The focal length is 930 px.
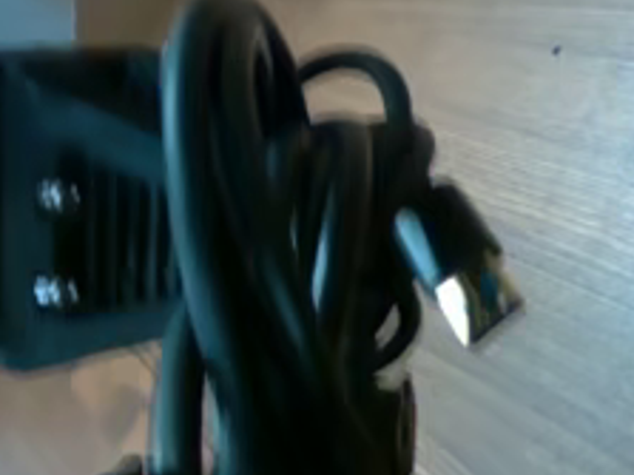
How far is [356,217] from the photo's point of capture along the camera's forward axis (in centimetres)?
14.5

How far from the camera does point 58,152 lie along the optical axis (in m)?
0.200

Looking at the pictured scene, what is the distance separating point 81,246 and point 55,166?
17 millimetres

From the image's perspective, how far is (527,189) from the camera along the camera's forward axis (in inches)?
19.39

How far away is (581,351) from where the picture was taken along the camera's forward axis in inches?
16.92

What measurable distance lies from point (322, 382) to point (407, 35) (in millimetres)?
534

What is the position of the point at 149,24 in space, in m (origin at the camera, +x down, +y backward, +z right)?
(-0.218, -0.982, -0.165)

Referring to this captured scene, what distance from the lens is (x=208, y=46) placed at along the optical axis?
0.124 meters

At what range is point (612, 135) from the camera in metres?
0.456

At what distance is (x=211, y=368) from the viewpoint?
0.118m

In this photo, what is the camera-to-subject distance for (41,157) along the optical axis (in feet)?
0.660

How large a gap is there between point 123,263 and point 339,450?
9.4cm

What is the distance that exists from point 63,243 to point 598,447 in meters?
0.284

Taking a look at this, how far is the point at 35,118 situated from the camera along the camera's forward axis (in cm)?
19.9

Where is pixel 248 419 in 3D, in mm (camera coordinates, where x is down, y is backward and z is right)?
(22, -118, -8)

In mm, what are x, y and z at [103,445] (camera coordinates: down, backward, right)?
(156, -757, -155)

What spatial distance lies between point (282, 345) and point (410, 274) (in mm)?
53

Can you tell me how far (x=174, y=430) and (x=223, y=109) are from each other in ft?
0.132
